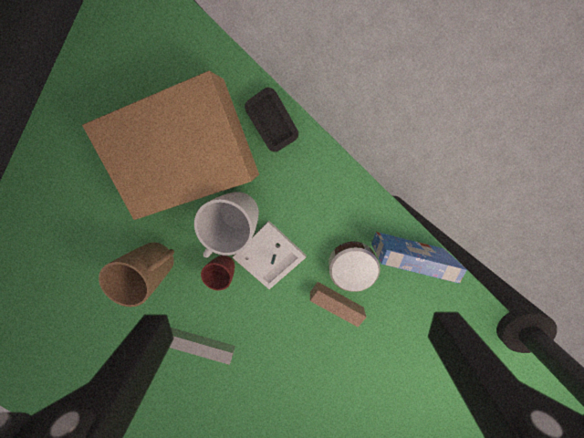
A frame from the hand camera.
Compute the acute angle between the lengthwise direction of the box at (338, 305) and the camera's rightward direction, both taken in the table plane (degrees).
30
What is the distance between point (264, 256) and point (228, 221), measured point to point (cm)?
9.0
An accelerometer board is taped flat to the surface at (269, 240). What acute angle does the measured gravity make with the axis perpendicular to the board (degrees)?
1
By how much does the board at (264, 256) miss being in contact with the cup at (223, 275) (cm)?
0.6
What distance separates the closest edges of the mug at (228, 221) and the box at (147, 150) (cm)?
0.7
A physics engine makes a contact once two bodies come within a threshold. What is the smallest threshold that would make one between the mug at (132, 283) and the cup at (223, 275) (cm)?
5.6
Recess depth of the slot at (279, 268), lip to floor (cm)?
0.8
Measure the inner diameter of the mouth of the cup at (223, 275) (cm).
4.9
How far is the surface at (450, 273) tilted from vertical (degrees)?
90
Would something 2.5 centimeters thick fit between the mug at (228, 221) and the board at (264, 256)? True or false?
False.
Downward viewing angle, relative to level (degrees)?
70
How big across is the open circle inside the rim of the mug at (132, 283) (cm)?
7.6
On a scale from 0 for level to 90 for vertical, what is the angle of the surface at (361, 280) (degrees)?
0
